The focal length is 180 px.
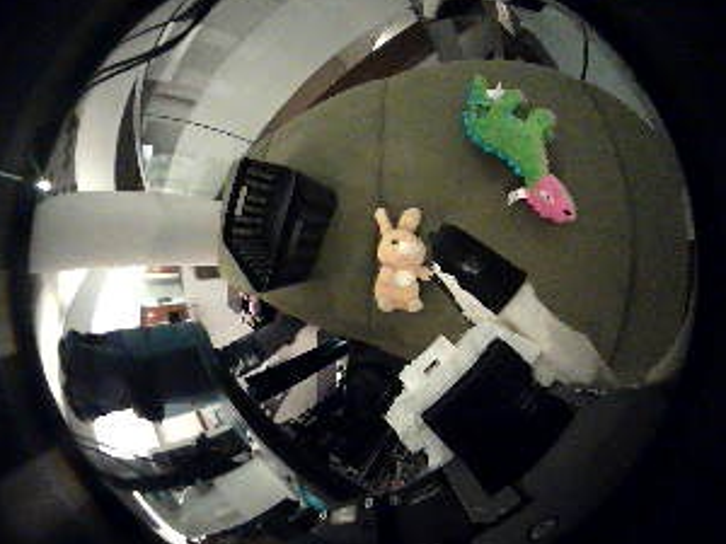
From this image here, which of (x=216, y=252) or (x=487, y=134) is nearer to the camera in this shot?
(x=487, y=134)

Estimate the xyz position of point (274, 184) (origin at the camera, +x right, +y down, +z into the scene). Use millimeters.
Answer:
(-318, -313, 577)

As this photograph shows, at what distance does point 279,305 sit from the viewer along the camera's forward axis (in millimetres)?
610

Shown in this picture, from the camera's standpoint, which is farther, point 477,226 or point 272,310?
point 272,310

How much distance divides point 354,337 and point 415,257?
265mm

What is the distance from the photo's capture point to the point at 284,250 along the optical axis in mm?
362

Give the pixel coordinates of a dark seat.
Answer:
[136, 371]

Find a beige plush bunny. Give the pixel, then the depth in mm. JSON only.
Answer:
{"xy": [400, 257], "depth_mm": 281}

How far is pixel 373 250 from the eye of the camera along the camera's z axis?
0.395 metres

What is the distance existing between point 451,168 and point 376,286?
0.265 meters

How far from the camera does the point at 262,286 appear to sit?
0.427m

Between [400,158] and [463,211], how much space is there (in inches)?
6.95

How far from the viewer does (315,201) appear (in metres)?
0.366

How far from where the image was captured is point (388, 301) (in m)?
0.294

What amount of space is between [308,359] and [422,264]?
1.207ft

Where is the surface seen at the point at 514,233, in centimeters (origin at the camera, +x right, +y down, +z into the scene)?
(25.5, -6.5, 24.8)

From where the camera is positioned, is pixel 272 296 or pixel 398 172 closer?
pixel 398 172

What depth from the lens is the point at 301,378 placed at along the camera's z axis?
39.8cm

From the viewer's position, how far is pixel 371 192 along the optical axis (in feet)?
1.272

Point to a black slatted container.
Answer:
(279,221)
